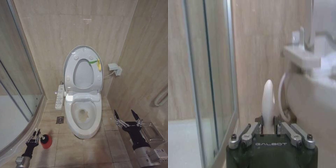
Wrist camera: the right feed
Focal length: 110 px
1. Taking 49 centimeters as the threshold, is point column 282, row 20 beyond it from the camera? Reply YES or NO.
YES.
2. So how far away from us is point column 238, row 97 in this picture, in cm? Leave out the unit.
82
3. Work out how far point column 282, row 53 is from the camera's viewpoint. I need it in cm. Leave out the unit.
81
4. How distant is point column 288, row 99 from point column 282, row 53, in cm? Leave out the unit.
27
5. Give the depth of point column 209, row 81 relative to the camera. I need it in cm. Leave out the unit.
41
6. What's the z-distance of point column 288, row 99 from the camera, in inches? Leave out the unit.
27
